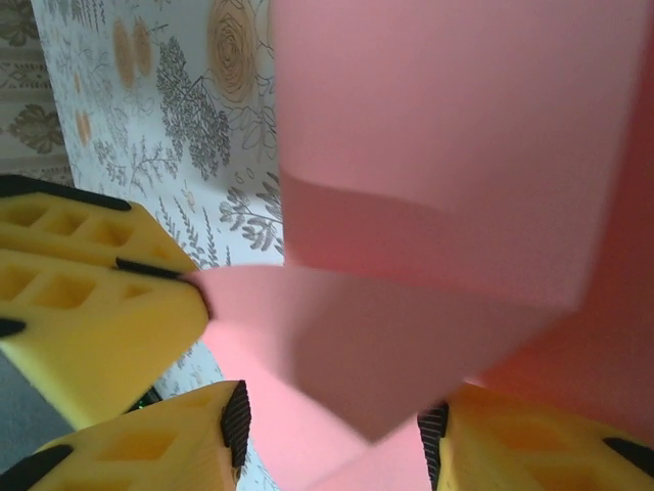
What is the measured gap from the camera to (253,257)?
175 mm

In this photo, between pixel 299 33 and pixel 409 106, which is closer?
pixel 409 106

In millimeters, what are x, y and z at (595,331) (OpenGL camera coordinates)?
(49, -16, -73)

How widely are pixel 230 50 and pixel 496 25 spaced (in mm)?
107

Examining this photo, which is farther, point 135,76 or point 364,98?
point 135,76

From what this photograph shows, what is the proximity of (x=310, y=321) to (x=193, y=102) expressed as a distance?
0.140m

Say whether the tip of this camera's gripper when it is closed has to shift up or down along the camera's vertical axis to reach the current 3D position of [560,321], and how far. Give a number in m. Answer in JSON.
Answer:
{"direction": "up", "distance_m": 0.021}

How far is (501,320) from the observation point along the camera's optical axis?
0.281 feet

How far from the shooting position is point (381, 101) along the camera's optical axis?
0.326 feet

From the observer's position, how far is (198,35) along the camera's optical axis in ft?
0.547

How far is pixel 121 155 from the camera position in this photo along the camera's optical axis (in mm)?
314

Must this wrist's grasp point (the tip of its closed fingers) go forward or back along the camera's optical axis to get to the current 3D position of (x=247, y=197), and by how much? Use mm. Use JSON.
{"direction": "forward", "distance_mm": 73}

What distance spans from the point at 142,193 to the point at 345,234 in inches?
8.83

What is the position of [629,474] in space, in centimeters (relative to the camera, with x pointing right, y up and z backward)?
(4.2, -3.2, -5.5)

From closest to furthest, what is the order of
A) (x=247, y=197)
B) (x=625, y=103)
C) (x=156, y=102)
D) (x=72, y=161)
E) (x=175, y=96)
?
(x=625, y=103) → (x=247, y=197) → (x=175, y=96) → (x=156, y=102) → (x=72, y=161)

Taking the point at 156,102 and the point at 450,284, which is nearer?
the point at 450,284

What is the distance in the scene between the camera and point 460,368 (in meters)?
0.078

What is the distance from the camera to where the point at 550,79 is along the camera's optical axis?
0.069 metres

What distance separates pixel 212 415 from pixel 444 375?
0.150 ft

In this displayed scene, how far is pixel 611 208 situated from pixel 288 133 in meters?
0.095

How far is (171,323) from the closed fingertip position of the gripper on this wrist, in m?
0.043

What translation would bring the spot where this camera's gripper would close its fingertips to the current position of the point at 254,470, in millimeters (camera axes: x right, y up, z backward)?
(-47, -101, -147)

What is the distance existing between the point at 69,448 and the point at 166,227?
21.8 centimetres

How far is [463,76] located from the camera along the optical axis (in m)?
0.081

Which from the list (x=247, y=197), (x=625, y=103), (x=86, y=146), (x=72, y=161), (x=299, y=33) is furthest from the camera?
(x=72, y=161)

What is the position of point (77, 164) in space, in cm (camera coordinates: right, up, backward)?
(-31.8, 10.2, -49.7)

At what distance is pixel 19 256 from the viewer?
3.65 inches
